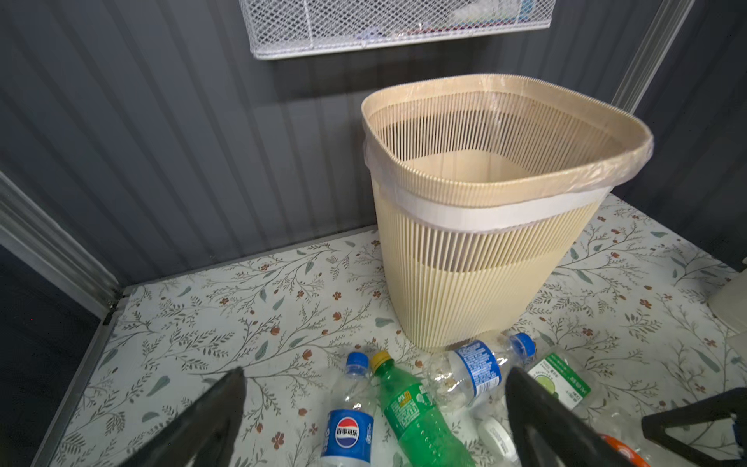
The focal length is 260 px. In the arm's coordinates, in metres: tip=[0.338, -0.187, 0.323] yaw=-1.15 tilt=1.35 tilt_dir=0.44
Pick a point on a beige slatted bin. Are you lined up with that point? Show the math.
Beige slatted bin: pixel (464, 283)
Spot straight below the gripper: below the image
Offset right in the image ≈ 0.090 m
Offset up in the image ≈ 0.138 m
Image right, in the arm's axes = (cos(yaw), sin(yaw)) = (cos(-1.15), sin(-1.15)) = (0.408, -0.913)
Image up, in the arm's axes = (-sin(yaw), cos(yaw)) = (0.913, 0.408)
Move = offset right × image right + offset up × image up = 0.090 × (0.408, -0.913) + 0.138 × (0.913, 0.408) = (0.163, -0.026) m
Goal = tip + move = (0.338, -0.187) + (0.163, -0.026) = (0.501, -0.213) m
Distance to move = √(0.163² + (-0.026)²) = 0.165 m
Lined up (within 0.02 m)? 0.165 ≥ 0.02, so no
